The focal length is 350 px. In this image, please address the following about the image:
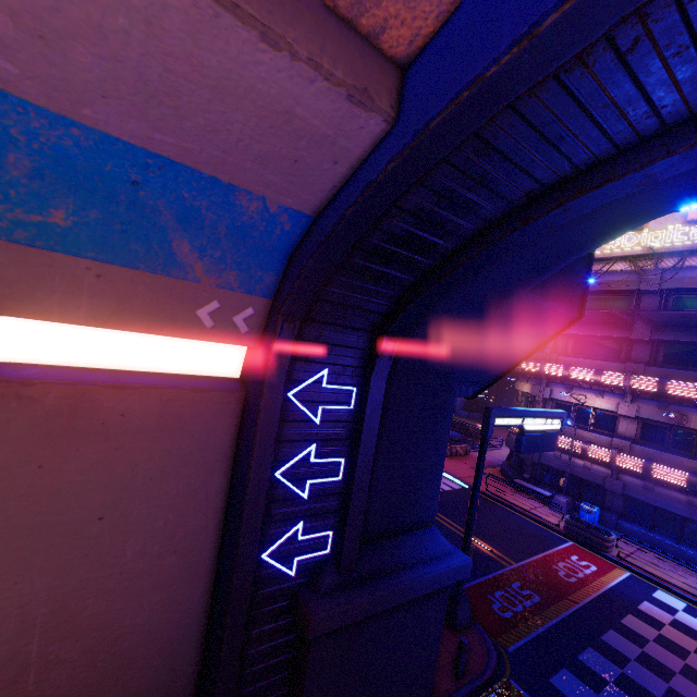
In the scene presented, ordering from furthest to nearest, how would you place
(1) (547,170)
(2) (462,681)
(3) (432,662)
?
1. (2) (462,681)
2. (3) (432,662)
3. (1) (547,170)

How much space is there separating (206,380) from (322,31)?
492cm

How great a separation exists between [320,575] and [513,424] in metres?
8.75

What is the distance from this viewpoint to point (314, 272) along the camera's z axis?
4848 mm

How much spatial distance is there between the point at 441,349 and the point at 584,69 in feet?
17.8

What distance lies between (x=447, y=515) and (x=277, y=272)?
1920cm

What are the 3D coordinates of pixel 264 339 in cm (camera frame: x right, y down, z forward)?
(-137, -15, 566)

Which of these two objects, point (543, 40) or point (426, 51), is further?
point (426, 51)

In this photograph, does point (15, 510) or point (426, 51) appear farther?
point (15, 510)

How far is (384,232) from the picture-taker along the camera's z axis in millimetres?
4746

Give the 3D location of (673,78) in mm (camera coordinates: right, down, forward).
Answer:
(2678, -2221, 2871)

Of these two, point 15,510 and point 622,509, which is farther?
point 622,509

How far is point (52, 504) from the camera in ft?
15.5

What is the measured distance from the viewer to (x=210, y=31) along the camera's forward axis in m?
2.60

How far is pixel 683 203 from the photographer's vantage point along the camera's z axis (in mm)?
5324

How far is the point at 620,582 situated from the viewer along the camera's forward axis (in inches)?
628

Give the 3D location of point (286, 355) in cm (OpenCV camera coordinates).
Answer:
(-99, 11, 560)

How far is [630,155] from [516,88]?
1.85 meters

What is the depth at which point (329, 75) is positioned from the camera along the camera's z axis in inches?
117

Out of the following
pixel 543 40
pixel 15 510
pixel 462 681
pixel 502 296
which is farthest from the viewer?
pixel 462 681

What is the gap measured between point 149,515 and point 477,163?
6679 mm

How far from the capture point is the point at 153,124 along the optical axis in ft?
10.6

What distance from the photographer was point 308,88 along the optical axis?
3.06 metres
